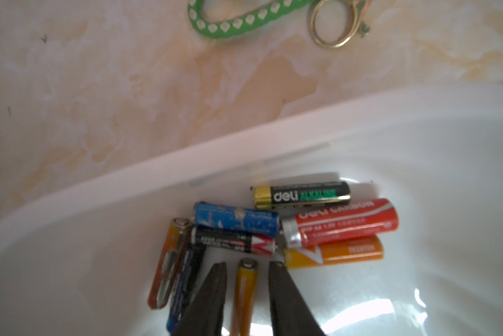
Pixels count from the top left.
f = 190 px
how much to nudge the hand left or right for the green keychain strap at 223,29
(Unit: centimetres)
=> left 1.1 cm
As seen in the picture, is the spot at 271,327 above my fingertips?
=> no
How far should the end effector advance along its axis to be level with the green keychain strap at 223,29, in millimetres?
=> approximately 54 mm
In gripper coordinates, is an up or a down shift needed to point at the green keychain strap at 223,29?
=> up
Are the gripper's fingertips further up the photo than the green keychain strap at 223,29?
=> no
